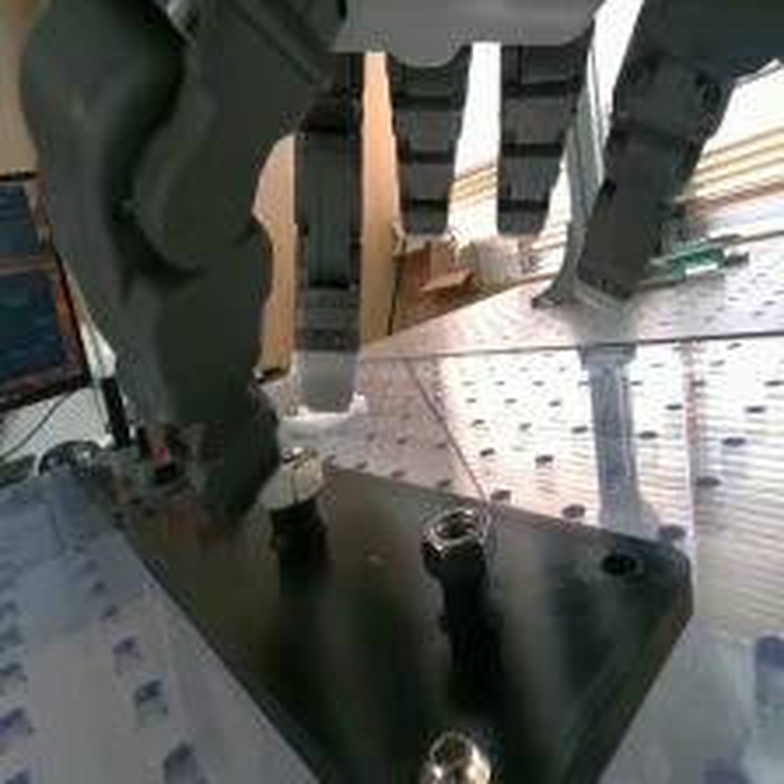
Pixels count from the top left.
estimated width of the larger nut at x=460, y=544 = 13 mm.
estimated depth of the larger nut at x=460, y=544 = 83 mm.
